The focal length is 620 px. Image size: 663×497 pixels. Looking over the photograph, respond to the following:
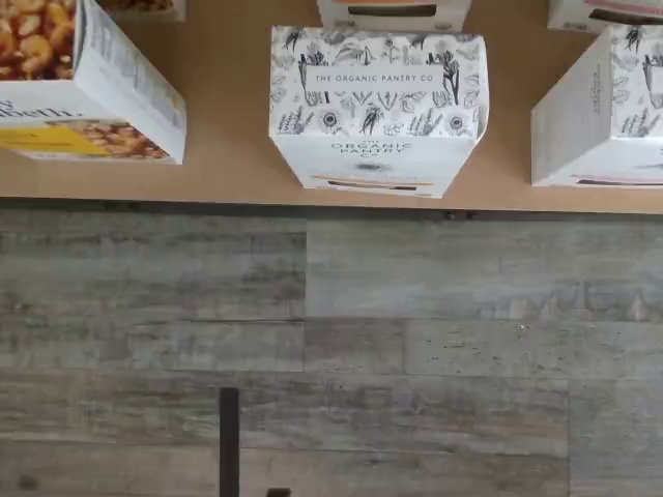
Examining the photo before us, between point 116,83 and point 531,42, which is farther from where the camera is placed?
point 531,42

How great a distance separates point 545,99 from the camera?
1.577 ft

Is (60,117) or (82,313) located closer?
(60,117)

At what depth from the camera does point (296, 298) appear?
1.977 feet

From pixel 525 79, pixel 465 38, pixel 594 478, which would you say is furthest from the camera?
pixel 594 478

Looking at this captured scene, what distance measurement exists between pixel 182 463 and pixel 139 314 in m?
0.148

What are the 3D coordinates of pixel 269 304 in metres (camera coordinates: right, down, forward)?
(-0.068, 0.044, 0.603)

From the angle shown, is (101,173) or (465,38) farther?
(101,173)

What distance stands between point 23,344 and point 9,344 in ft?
0.045

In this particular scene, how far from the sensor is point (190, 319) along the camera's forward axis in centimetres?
60.6

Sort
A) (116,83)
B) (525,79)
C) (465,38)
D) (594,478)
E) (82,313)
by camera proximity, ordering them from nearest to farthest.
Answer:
(465,38) < (116,83) < (525,79) < (594,478) < (82,313)

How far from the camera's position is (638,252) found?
58.9 cm

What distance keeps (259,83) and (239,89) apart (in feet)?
0.059

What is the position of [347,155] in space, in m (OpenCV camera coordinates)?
(0.005, -0.065, 0.391)

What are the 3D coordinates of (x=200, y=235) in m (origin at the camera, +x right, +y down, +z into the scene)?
(-0.137, -0.024, 0.613)

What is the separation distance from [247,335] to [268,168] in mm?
168

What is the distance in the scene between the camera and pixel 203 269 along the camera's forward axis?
61.0 cm

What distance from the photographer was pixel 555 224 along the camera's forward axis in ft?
1.952

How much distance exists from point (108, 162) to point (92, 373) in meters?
0.208

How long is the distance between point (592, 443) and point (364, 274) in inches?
10.21

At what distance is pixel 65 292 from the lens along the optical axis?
2.019 ft

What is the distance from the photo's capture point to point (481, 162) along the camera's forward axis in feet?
1.737

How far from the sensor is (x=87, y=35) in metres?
0.353
